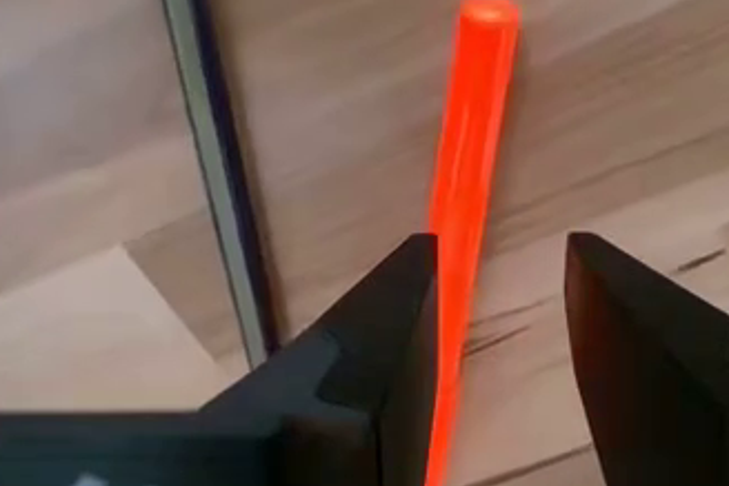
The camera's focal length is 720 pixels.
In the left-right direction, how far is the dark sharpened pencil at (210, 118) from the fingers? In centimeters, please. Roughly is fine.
5 centimeters left
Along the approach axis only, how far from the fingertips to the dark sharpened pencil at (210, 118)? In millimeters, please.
16 millimeters
